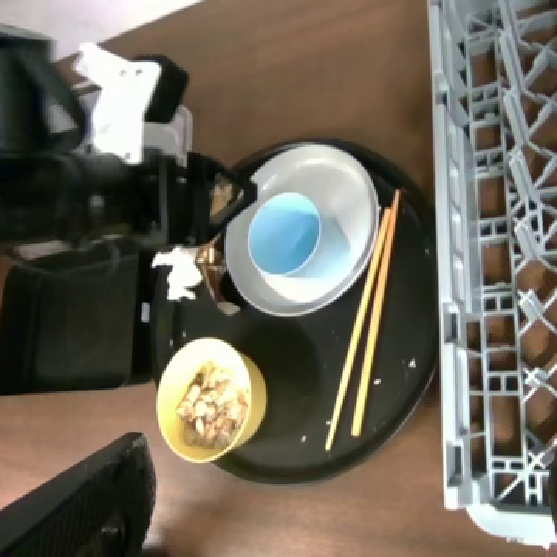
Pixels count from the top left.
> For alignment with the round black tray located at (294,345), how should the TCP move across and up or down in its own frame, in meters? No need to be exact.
The gripper should go 0.05 meters to the left and 0.21 meters down.
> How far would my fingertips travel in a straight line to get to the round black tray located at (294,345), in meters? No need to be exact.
Estimated at 0.43 meters.
